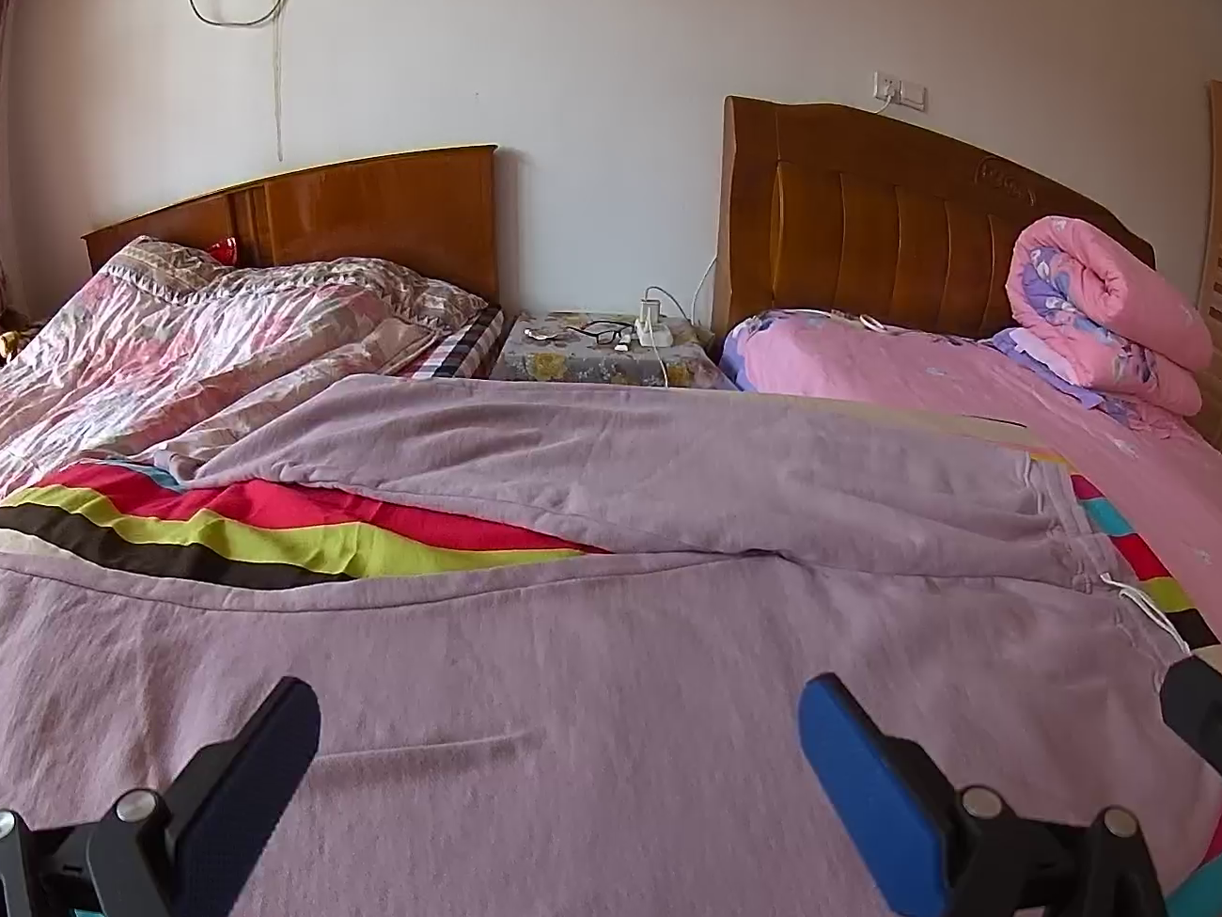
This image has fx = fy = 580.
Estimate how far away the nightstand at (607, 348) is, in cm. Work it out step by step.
Real size ~ 48.1 cm
Edge pixels: (504, 344), (705, 353)
Size in pixels = sqrt((705 - 504)**2 + (353 - 344)**2) = 201 px
Depth = focal length * real size / size in pixels = 580 * 48.1 / 201 = 138.8 cm
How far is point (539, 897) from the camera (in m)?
0.184
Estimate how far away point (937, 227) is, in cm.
121.3
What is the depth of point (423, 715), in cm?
25.6
